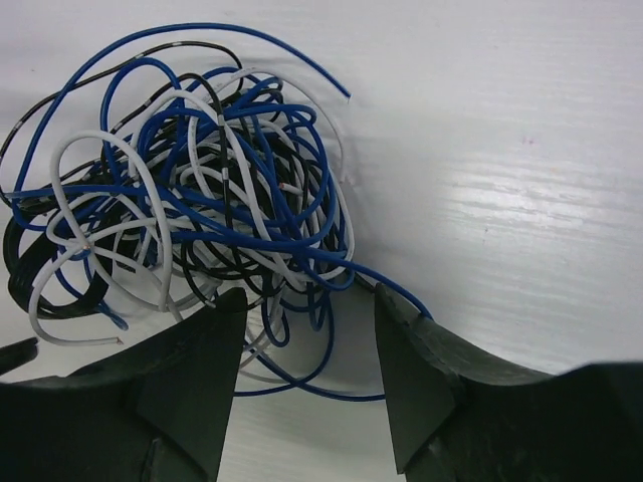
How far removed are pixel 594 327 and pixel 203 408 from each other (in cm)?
13.4

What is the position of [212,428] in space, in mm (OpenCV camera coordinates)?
(-30, 49, 105)

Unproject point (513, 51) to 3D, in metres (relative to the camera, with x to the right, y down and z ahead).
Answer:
(0.066, -0.067, 0.137)

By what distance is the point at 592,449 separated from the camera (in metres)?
0.035

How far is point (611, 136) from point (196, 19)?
0.161 m

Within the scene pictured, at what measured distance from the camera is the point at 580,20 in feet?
0.431

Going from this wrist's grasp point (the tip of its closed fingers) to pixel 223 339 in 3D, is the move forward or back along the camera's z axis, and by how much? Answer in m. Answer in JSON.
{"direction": "back", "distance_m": 0.033}

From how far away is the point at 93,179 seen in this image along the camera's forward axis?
136mm

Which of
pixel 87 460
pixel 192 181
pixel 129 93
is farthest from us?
pixel 129 93

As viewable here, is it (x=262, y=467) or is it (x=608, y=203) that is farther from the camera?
(x=262, y=467)

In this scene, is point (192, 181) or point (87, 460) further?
point (192, 181)

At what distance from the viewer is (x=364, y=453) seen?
16.3 centimetres

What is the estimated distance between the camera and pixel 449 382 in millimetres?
63

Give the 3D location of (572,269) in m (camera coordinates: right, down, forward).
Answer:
(0.088, 0.009, 0.140)

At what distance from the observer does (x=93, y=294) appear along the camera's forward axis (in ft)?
0.495

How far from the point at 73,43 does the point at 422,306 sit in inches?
7.23

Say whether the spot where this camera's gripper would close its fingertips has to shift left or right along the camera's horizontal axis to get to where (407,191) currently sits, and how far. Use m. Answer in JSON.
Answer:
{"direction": "right", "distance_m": 0.037}

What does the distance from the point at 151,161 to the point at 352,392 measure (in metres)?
0.115

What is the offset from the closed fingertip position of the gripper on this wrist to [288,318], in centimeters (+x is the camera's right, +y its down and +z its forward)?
(-0.9, 1.2, 1.4)

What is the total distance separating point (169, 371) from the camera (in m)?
0.077

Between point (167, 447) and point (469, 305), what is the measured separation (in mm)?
113

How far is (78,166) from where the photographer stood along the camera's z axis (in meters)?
0.176

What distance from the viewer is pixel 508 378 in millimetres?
61

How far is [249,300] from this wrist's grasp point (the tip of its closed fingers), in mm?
27

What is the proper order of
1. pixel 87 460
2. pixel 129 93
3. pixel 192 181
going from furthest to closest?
pixel 129 93, pixel 192 181, pixel 87 460

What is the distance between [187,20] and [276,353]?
0.464 feet
